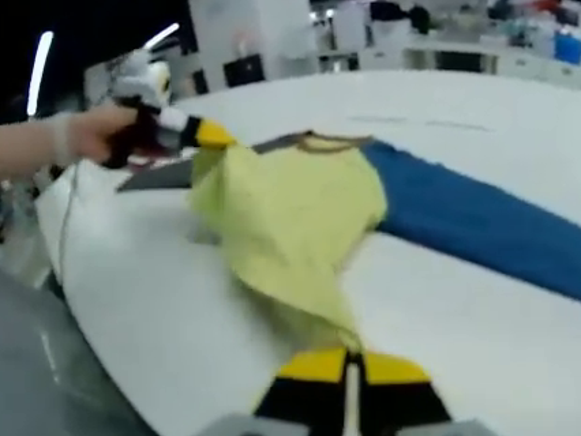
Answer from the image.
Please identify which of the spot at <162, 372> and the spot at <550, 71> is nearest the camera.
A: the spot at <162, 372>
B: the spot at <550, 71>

A

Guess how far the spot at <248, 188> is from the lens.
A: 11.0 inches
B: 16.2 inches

A

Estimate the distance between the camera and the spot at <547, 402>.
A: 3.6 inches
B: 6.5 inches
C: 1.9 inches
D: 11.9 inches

A

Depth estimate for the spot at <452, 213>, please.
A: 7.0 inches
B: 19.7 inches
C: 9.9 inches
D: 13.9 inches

C

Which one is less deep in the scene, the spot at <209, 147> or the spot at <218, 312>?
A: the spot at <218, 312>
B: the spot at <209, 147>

A

